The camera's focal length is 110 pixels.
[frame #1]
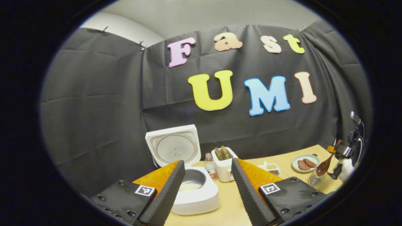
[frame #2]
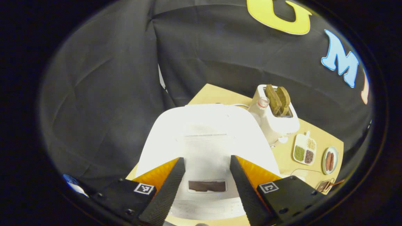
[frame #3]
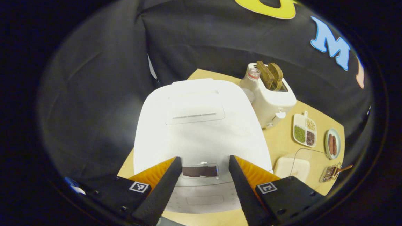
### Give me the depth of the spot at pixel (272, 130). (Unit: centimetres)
34.9 centimetres

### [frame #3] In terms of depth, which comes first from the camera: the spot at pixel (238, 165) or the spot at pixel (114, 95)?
the spot at pixel (238, 165)

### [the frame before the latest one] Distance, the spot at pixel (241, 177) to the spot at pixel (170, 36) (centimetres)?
56.6 centimetres

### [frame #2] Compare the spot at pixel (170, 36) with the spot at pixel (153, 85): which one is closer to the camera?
the spot at pixel (170, 36)

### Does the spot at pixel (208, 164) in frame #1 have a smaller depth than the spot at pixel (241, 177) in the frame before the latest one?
nope

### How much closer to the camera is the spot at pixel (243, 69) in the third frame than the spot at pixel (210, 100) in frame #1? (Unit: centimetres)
44.8 centimetres

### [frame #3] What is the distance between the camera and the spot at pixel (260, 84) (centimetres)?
27.9 centimetres

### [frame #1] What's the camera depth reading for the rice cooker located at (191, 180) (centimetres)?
54.7 centimetres

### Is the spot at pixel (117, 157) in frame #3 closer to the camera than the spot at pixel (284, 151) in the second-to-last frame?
nope

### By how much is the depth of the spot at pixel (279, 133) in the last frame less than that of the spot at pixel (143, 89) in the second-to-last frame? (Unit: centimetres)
24.4 centimetres

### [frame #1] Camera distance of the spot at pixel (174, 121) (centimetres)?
94.8 centimetres

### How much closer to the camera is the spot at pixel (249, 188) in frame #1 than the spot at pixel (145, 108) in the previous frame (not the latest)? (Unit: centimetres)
58.8 centimetres

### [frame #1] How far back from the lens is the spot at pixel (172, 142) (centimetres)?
51.5 centimetres

